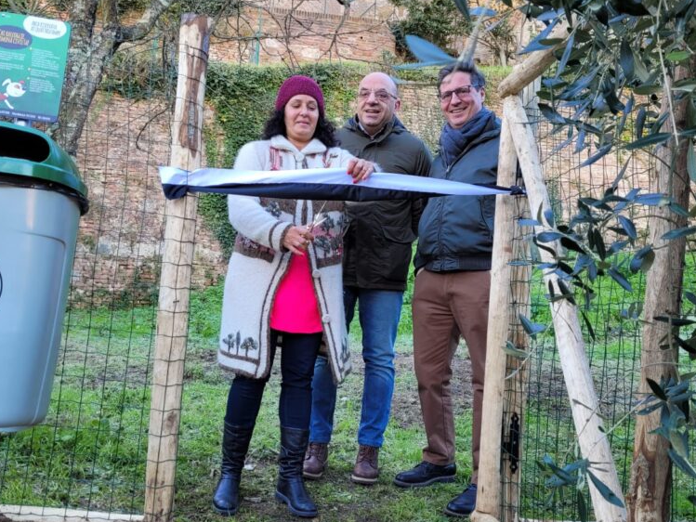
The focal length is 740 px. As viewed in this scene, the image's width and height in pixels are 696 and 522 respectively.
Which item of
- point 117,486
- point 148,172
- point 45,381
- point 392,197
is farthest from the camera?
point 148,172

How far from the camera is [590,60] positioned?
132cm

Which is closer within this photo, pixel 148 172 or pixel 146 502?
pixel 146 502

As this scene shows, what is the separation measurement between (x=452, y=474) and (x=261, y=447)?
111 centimetres

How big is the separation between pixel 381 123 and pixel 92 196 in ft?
21.0

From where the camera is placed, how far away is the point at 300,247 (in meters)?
2.82

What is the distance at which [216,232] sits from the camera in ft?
37.2

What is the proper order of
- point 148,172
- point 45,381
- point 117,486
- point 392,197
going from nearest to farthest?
point 45,381
point 392,197
point 117,486
point 148,172

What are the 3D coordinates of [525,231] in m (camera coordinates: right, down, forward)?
(0.67, -0.11, 2.80)

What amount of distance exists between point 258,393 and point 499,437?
0.97 metres

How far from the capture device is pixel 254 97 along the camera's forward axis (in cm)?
1233

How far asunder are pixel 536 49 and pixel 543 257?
1.25 metres

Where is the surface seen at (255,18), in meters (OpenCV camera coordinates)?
(-1.41, -3.69, 11.24)

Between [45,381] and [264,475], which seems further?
[264,475]

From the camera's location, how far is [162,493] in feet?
8.32

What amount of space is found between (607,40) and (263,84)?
11.9 meters

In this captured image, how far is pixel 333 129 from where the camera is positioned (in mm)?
3327

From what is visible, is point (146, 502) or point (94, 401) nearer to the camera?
point (146, 502)

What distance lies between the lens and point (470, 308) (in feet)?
10.6

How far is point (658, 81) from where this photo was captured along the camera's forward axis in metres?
1.17

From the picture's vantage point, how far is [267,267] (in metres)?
2.93

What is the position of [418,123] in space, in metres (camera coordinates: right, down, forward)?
(1.12, -2.18, 11.76)

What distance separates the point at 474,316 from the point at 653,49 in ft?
7.04
